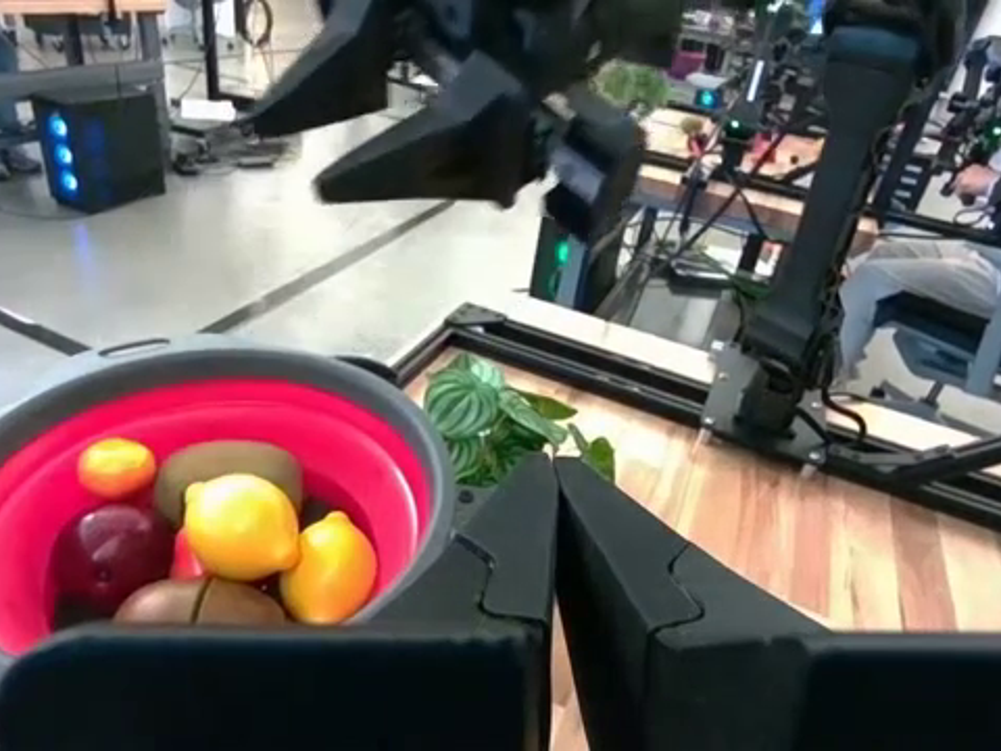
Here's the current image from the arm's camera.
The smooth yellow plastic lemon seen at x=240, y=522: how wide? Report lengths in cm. 4.2 centimeters
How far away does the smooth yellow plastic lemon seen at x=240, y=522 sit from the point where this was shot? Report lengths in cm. 27.3 centimeters
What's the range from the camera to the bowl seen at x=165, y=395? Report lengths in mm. 340 millimeters
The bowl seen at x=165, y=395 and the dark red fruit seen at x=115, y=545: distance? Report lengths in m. 0.086 meters
